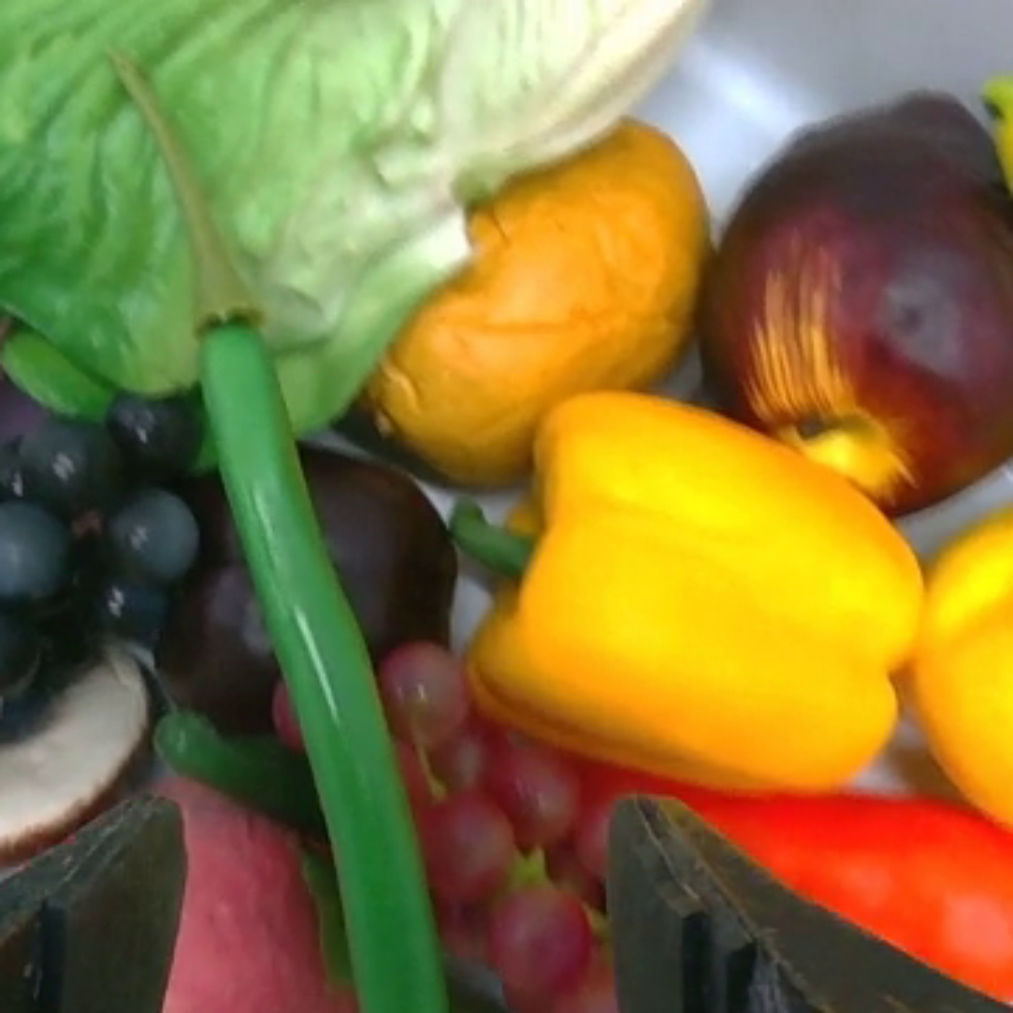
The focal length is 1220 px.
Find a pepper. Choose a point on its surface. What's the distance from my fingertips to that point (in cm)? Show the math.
Where the fingertips would meet: pixel (391, 818), depth ≈ 14.9 cm
Pepper: pixel (691, 643), depth ≈ 21.6 cm
Forward = object depth - fingertip depth = 21.6 - 14.9 = 6.7 cm
Right of the fingertips ≈ 4.9 cm
Down from the fingertips ≈ -2.3 cm
Straight-line distance = √(forward² + right² + down²) = √(6.7² + 4.9² + (-2.3)²) = 8.6 cm
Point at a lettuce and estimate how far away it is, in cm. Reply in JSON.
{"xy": [363, 102], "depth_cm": 20.8}
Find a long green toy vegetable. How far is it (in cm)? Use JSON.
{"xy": [312, 624], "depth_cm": 19.1}
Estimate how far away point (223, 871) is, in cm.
21.4
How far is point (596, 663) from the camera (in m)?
0.22
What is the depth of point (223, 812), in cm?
22.3
